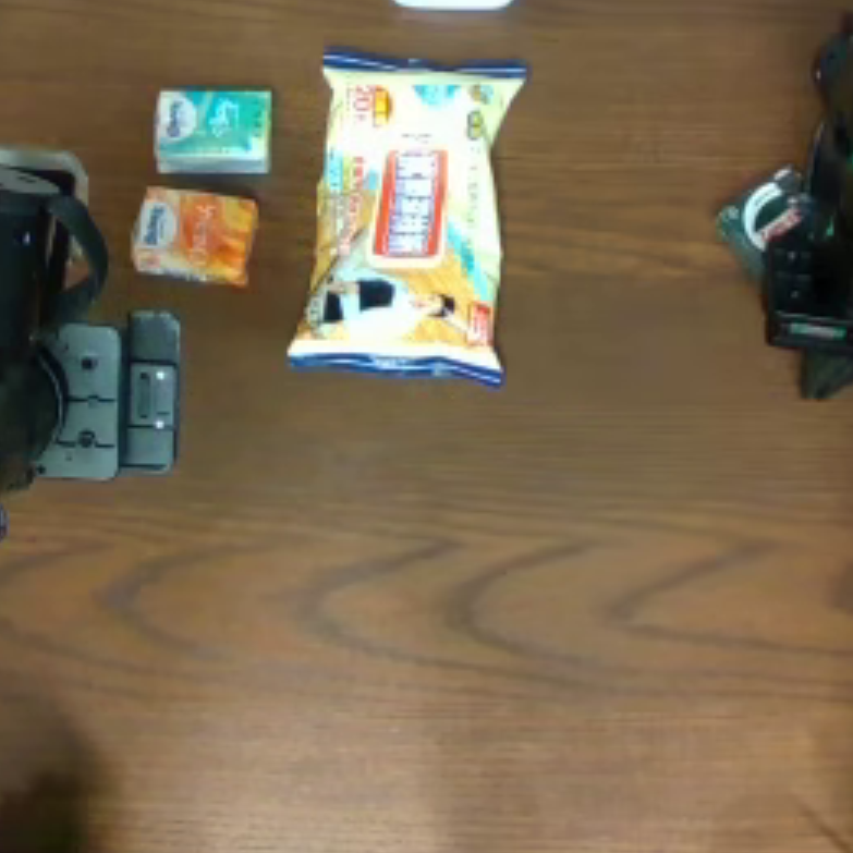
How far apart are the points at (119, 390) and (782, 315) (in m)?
0.41
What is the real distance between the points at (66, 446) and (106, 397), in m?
0.03
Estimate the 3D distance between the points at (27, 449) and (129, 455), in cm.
8.2
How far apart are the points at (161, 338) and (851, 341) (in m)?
0.41
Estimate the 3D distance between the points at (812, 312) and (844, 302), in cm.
1.9
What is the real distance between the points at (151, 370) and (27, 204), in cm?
14.3
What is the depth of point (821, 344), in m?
0.84
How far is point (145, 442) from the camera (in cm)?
61.8
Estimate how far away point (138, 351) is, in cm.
61.7
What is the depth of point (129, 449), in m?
0.62
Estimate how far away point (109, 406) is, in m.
0.59
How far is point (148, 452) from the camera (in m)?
0.62
